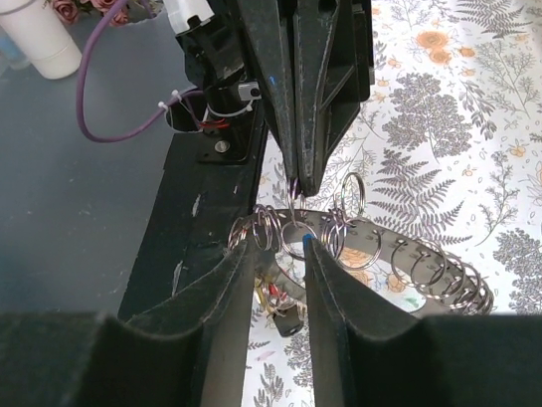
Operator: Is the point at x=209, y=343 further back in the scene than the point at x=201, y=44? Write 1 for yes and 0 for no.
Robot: 0
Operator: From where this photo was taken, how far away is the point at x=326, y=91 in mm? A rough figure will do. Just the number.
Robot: 185
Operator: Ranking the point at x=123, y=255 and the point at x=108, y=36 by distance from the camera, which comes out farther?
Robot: point at x=108, y=36
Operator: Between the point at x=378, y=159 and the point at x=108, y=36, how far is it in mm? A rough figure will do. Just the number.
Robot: 563
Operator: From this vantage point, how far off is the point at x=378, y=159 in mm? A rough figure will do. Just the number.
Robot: 464
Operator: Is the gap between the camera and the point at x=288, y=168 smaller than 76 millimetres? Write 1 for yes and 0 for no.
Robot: 0
